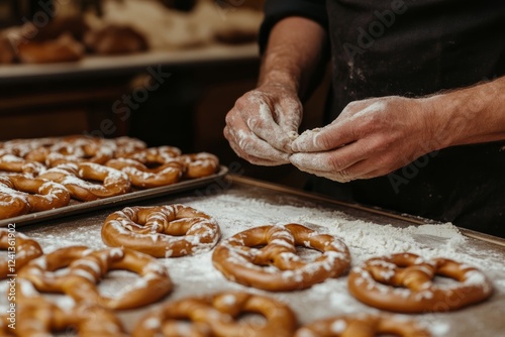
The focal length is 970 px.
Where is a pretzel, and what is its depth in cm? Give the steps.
Position in the image: (95, 270)
Endpoints: (22, 268), (170, 283)
Apparent size = √((170 − 22)² + (283 − 268)²) = 149 px
True size ≈ 13.0 cm
Depth = focal length × true size / apparent size = 970 × 13.0 / 149 = 84.6 cm
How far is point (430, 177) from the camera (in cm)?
112.2
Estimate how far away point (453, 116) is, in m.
0.979
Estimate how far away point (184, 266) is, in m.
0.913
